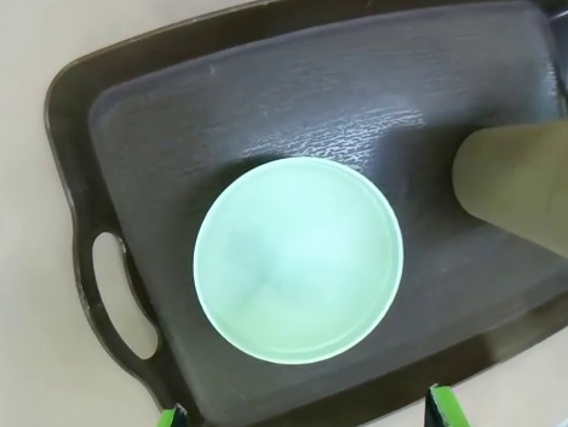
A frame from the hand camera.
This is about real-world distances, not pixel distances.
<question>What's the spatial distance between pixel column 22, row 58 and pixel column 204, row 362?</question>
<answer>Roughly 228 mm</answer>
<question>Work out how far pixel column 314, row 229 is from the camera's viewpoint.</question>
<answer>Roughly 266 mm</answer>
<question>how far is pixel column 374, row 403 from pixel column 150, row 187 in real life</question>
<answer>Roughly 219 mm</answer>
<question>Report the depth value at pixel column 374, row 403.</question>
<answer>Roughly 300 mm</answer>
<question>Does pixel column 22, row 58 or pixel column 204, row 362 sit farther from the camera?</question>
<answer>Pixel column 204, row 362</answer>
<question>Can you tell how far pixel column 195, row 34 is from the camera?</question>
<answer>Roughly 239 mm</answer>
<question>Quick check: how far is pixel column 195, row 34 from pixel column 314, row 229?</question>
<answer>Roughly 136 mm</answer>
